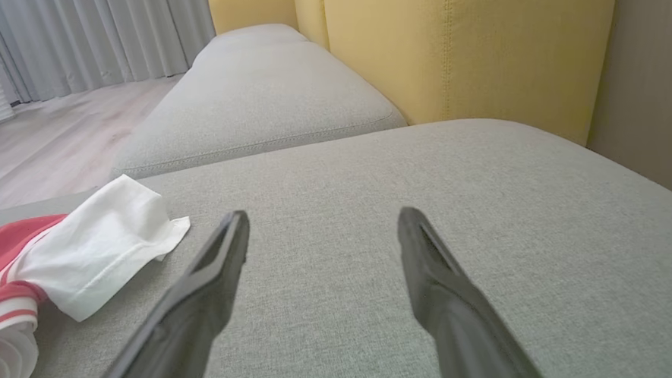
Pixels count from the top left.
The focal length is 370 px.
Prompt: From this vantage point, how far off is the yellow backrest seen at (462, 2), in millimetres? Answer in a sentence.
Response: The yellow backrest seen at (462, 2) appears at a camera distance of 555 millimetres.

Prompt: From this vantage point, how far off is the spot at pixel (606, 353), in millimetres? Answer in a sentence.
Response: The spot at pixel (606, 353) appears at a camera distance of 192 millimetres.

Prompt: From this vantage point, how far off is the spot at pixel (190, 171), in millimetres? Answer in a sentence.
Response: The spot at pixel (190, 171) appears at a camera distance of 465 millimetres.

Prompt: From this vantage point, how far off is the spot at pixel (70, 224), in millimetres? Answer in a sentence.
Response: The spot at pixel (70, 224) appears at a camera distance of 254 millimetres.

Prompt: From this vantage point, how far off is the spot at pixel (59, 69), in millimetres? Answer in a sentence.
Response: The spot at pixel (59, 69) appears at a camera distance of 3194 millimetres.

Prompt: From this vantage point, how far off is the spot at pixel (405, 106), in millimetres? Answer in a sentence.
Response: The spot at pixel (405, 106) appears at a camera distance of 740 millimetres.

